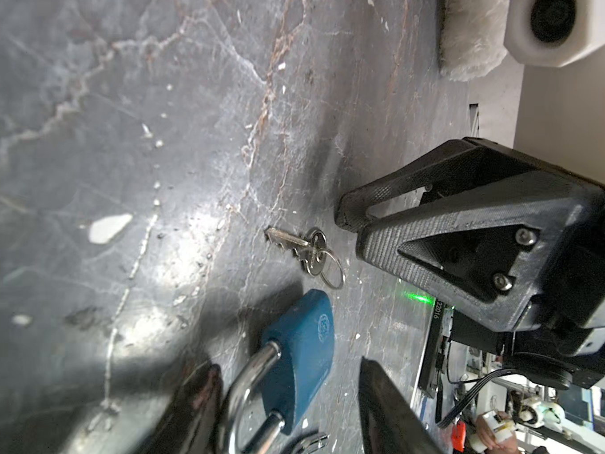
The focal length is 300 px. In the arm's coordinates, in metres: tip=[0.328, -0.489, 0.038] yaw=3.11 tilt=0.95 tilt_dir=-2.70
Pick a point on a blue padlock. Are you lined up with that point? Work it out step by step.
Blue padlock: pixel (291, 363)
Going straight down, the gripper lands at: (275, 376)
Error right in the image ≈ 0.005 m
Error up in the image ≈ 0.003 m
Image right, in the arm's axes = (cos(yaw), sin(yaw)) = (cos(3.11), sin(3.11)) = (-1.000, 0.032)
Image up, in the arm's axes = (-sin(yaw), cos(yaw)) = (-0.032, -1.000)
Move = error right × image right + error up × image up = 0.005 × (-1.000, 0.032) + 0.003 × (-0.032, -1.000) = (-0.005, -0.003) m
Target = tip + move = (0.328, -0.489) + (-0.005, -0.003) = (0.323, -0.492) m
Distance to move = √((-0.005)² + (-0.003)²) = 0.006 m
Lined up (within 0.02 m)? 0.006 < 0.02, so yes
